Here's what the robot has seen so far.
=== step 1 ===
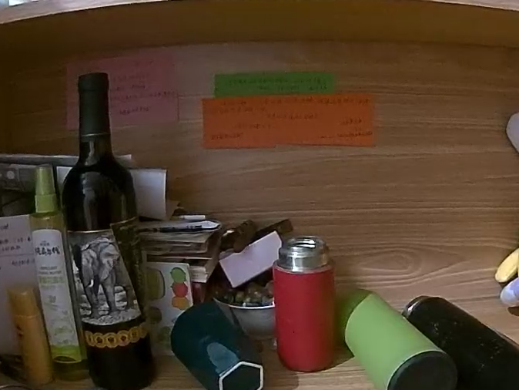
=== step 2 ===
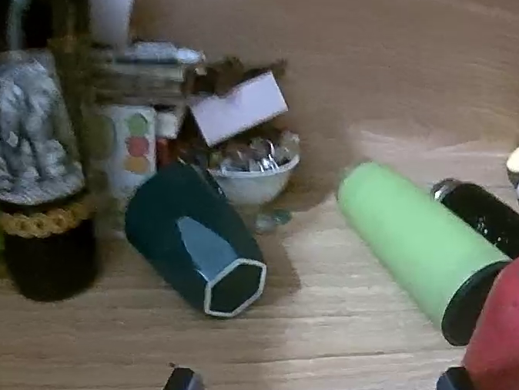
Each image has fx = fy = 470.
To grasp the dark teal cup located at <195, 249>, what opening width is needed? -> It's about 0.06 metres across.
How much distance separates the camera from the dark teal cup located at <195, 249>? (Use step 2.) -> The dark teal cup located at <195, 249> sits about 0.27 metres away.
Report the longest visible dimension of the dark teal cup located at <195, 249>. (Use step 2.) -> I make the dark teal cup located at <195, 249> about 0.11 metres.
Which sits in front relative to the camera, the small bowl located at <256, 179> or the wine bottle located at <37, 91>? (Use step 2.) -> The wine bottle is the nearer one.
